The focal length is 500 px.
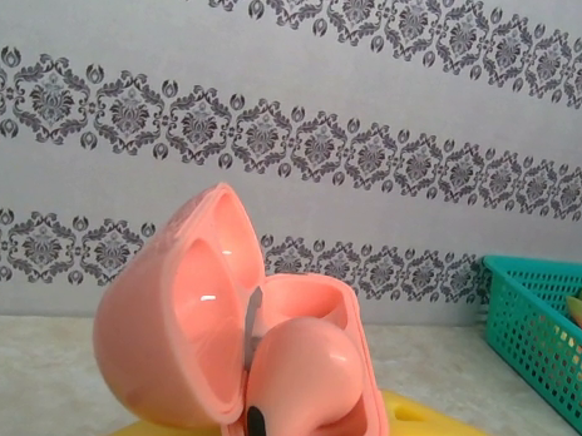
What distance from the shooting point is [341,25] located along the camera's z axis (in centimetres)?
45.1

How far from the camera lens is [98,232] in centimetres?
45.5

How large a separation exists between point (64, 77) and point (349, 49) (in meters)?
0.247

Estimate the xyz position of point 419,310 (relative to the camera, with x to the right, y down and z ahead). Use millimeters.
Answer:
(163, 117, 621)

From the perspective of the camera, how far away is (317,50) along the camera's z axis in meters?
0.453

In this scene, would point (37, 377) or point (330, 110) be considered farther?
point (330, 110)

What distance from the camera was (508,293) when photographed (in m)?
0.571

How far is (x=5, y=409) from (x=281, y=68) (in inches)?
13.91

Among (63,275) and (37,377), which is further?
(63,275)

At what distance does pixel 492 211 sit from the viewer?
0.595 metres

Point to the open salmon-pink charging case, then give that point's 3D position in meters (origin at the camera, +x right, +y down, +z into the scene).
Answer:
[173, 311], at (-0.013, 0.010, 0.054)

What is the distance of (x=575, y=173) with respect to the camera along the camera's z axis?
2.012 ft

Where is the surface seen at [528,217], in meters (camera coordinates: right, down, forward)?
(0.300, -0.001, 0.618)

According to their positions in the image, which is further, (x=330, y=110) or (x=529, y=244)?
(x=529, y=244)

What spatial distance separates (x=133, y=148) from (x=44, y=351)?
19.2 cm

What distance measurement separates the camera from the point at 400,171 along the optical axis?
53.2cm

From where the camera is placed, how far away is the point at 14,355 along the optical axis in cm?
40.9

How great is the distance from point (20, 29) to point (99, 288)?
23.4 centimetres
